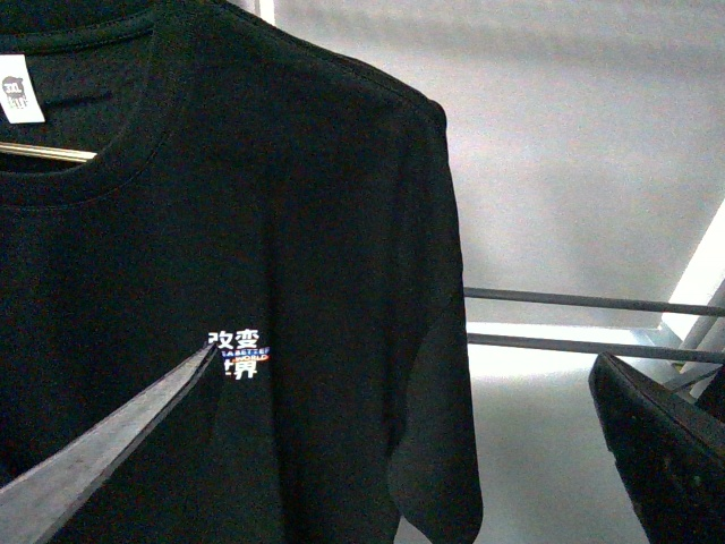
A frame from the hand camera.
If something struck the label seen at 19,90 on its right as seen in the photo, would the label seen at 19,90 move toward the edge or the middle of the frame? the edge
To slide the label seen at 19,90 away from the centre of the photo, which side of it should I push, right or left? right
